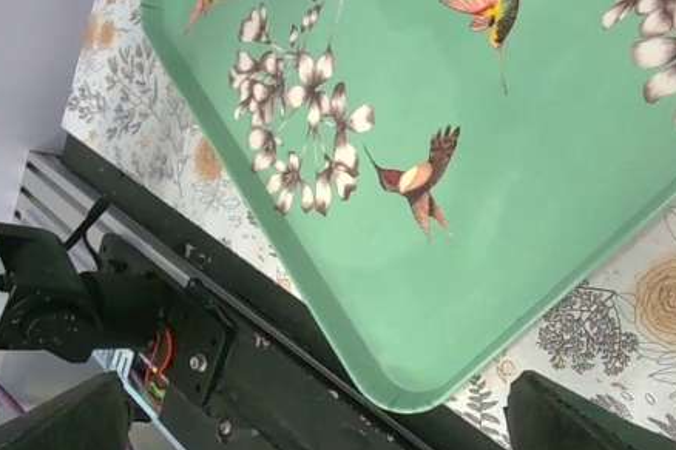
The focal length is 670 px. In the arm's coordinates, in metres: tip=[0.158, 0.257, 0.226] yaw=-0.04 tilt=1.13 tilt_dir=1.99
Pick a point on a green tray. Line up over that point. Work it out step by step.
Green tray: at (542, 120)
Where the gripper would land: (642, 363)
Offset right in the image ≈ -0.042 m
Offset up in the image ≈ 0.123 m
Image right, in the arm's axes = (cos(yaw), sin(yaw)) = (cos(-0.04), sin(-0.04)) = (0.999, -0.040)
Image up, in the arm's axes = (-sin(yaw), cos(yaw)) = (0.040, 0.999)
Move = offset right × image right + offset up × image up = -0.042 × (0.999, -0.040) + 0.123 × (0.040, 0.999) = (-0.037, 0.125) m
Target = tip + move = (0.158, 0.257) + (-0.037, 0.125) = (0.121, 0.382) m
Distance to move = √((-0.037)² + 0.125²) = 0.130 m
Already lined up (within 0.02 m)? 0.130 ≥ 0.02, so no
